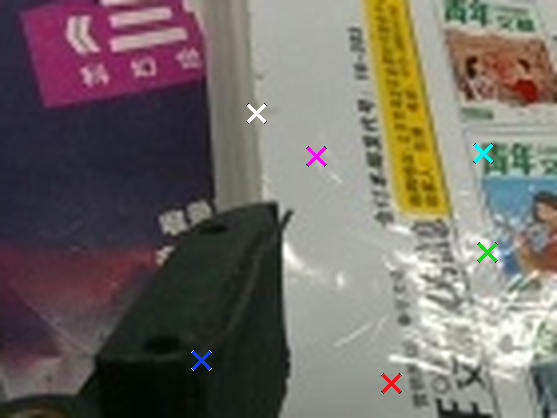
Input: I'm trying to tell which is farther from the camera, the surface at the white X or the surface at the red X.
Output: the surface at the white X
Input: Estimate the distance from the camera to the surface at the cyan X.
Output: around 15.2 cm
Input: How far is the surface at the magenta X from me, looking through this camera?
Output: around 13.4 cm
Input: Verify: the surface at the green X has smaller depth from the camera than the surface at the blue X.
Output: no
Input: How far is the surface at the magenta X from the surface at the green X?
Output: around 3.3 cm
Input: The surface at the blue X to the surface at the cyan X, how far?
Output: around 9.5 cm
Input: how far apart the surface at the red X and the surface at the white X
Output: around 4.9 cm
